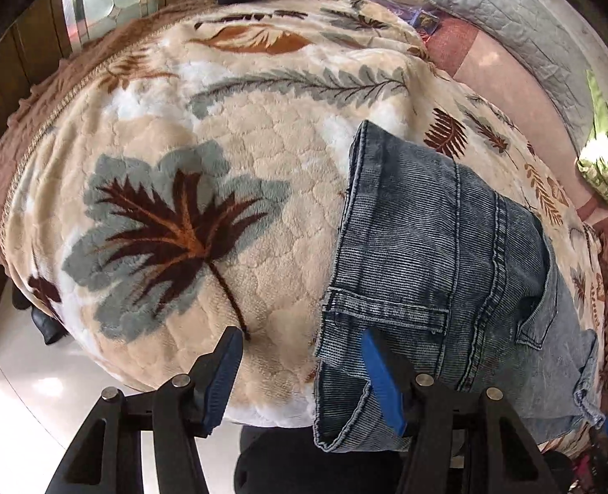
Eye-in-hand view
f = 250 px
Between the spot at 210,412 and the spot at 332,220, the more distant from the lens is the spot at 332,220.
The straight-line distance between the spot at 210,412 and the spot at 421,188 is 147 millimeters.
Relative to the camera, the spot at 91,227 sits at a depth of 120 millimeters.
Relative to the camera, the spot at 421,188 sits at a depth of 133 millimeters.
The depth of the spot at 154,211 is 130 millimeters.
The actual distance between the spot at 502,301 and the spot at 154,211 is close to 219 millimeters.
